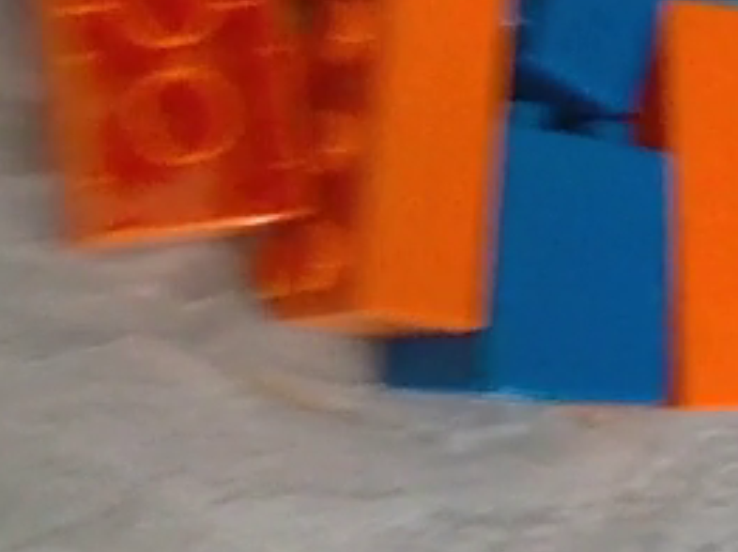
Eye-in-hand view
In this picture, how far from the camera is the spot at (559, 204), in mm? Number only.
=> 161
Tell me which of the spot at (207, 147) and the spot at (683, 136) sits nearer to the lens.
=> spot at (207, 147)
Give the depth of the spot at (561, 485) relative to the camera. [mm] Number only.
=> 195
what's the real distance the spot at (559, 204) to the spot at (683, 136)
[mm] Number only.
=> 27
